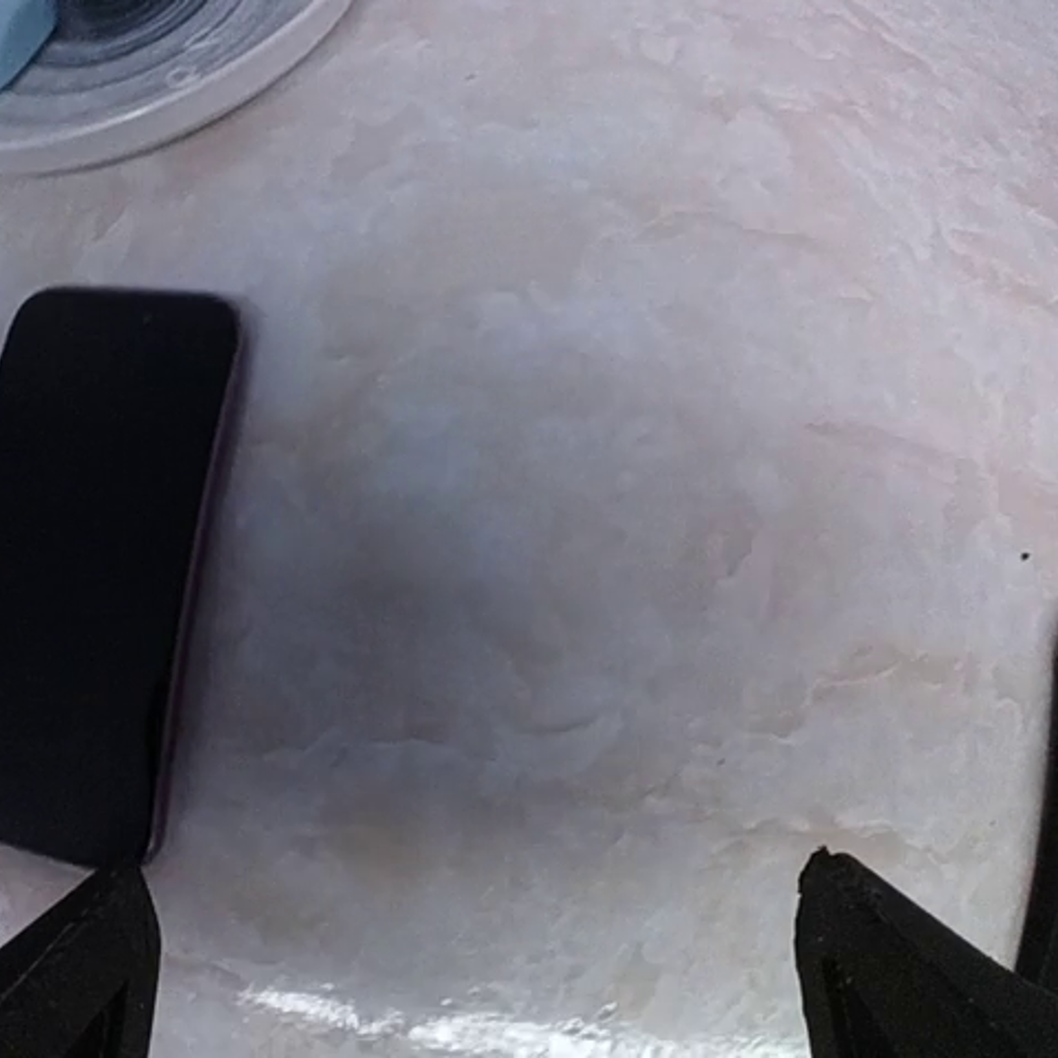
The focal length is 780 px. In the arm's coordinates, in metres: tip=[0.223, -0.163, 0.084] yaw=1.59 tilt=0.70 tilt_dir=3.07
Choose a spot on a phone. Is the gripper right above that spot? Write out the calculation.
Phone: at (76, 541)
Going straight down, the gripper lands at: (444, 830)
Error right in the image ≈ -0.090 m
Error up in the image ≈ 0.067 m
Image right, in the arm's axes = (cos(yaw), sin(yaw)) = (cos(1.59), sin(1.59)) = (-0.019, 1.000)
Image up, in the arm's axes = (-sin(yaw), cos(yaw)) = (-1.000, -0.019)
Move = error right × image right + error up × image up = -0.090 × (-0.019, 1.000) + 0.067 × (-1.000, -0.019) = (-0.065, -0.091) m
Target = tip + move = (0.223, -0.163) + (-0.065, -0.091) = (0.158, -0.254) m
Length of the move = √((-0.065)² + (-0.091)²) = 0.112 m
Lined up (within 0.02 m)? 0.112 ≥ 0.02, so no
